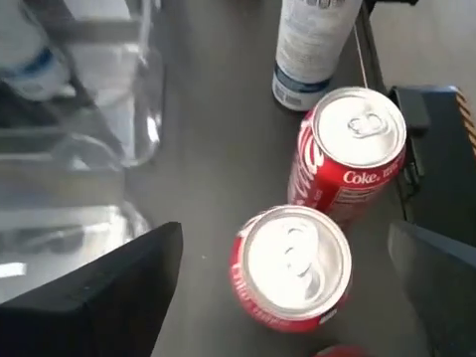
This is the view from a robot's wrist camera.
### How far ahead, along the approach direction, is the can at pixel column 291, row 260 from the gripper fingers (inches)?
about 1.6 in

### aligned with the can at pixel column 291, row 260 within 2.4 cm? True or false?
false

